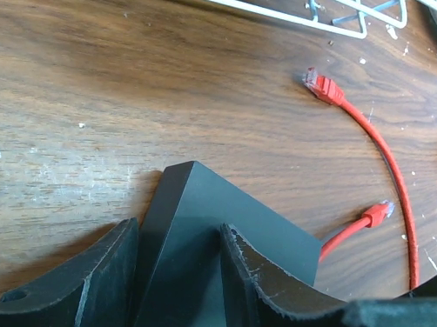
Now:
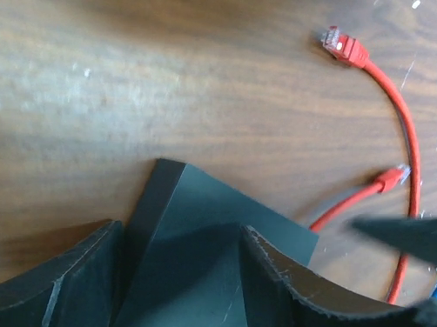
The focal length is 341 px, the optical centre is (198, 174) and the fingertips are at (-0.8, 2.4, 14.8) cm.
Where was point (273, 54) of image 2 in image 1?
[246, 104]
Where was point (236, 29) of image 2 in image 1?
[210, 84]
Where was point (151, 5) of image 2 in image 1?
[135, 67]
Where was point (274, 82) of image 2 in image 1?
[251, 128]
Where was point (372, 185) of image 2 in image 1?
[360, 220]
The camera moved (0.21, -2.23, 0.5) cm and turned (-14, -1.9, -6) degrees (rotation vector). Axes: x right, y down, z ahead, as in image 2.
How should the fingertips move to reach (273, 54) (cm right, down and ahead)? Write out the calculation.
Match in image 1: (246, 104)
Lens distortion: small
Corrected for the turn = (246, 104) rotated by (14, 1.9, 6) degrees = (275, 17)
Shift in y = 17 - 54 = -37 px
Pixels from centre = 17 - 174 = -157 px
Depth = (focal length * move down - pixels from centre * move ahead) / shift = (341 * (-2.23) - (-157) * 0.5) / (-37) = (-760.43 - (-78.5)) / (-37) = -681.93 / (-37) = 18.4 cm
Right of the camera = (x - centre x) * depth / focal length = (273 - 198) * 18.4 / 341 = 4.0 cm
Down from the camera = (y - centre y) * depth / focal length = (54 - 174) * 18.4 / 341 = -6.5 cm
From the fingertips = (right, down, depth) - fingertips = (4.0, -6.5, 18.4) - (-0.8, 2.4, 14.8) = (4.8, -8.9, 3.6) cm
Would the fingertips close on that exact spot? no
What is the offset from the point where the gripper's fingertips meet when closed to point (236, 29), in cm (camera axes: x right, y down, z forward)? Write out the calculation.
Match in image 1: (210, 84)
Lens distortion: small
Corrected for the turn = (210, 84) rotated by (14, 1.9, 6) degrees = (238, -11)
Shift in y = -11 - 29 = -40 px
Pixels from centre = -11 - 174 = -185 px
Depth = (focal length * move down - pixels from centre * move ahead) / shift = (341 * (-2.23) - (-185) * 0.5) / (-40) = (-760.43 - (-92.5)) / (-40) = -667.93 / (-40) = 16.7 cm
Right of the camera = (x - centre x) * depth / focal length = (236 - 198) * 16.7 / 341 = 1.9 cm
Down from the camera = (y - centre y) * depth / focal length = (29 - 174) * 16.7 / 341 = -7.1 cm
From the fingertips = (right, down, depth) - fingertips = (1.9, -7.1, 16.7) - (-0.8, 2.4, 14.8) = (2.7, -9.5, 1.9) cm
Would the fingertips close on that exact spot? no
